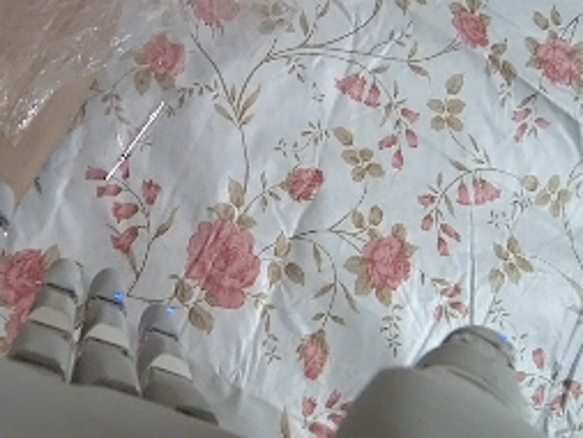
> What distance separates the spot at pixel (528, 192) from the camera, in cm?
69.9
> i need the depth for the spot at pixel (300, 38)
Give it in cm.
61.4
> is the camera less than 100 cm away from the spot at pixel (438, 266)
yes
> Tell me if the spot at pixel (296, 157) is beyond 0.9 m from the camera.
no
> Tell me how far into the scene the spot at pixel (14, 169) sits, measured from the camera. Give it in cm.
36.9
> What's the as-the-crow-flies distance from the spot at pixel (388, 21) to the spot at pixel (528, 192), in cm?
25.1
